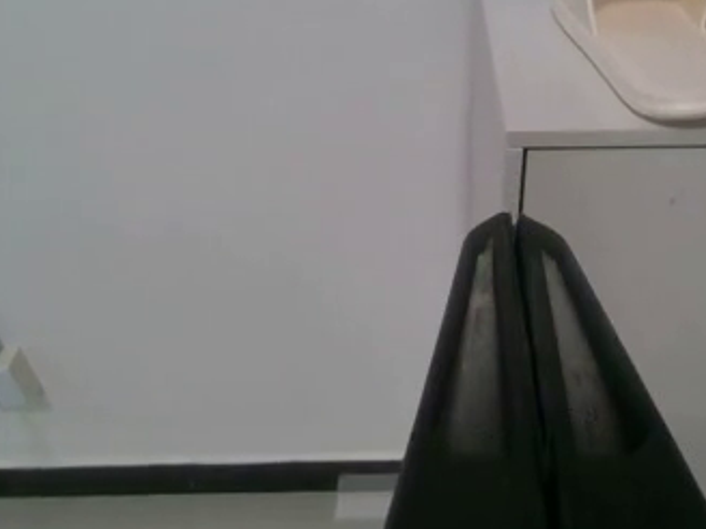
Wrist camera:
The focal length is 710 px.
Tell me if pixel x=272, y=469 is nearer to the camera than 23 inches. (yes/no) no
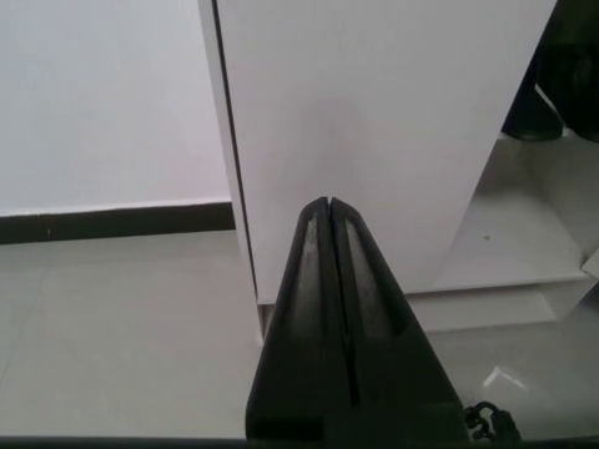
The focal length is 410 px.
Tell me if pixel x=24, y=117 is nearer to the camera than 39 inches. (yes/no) yes
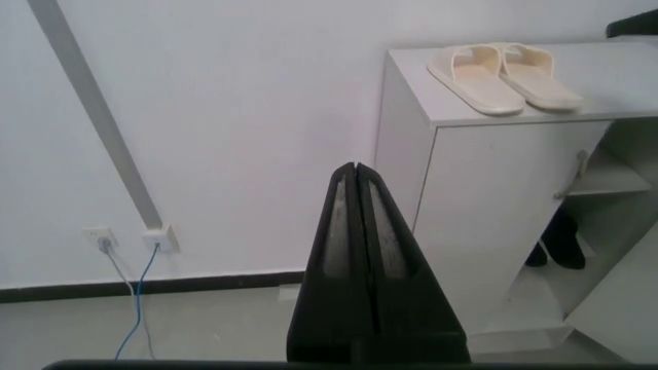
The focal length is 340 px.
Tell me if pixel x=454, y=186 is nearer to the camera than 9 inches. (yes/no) no
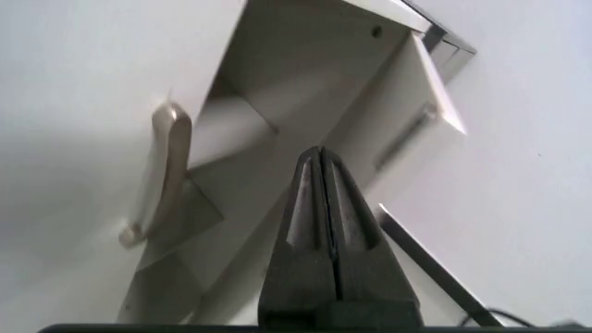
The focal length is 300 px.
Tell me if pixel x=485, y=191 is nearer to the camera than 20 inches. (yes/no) no
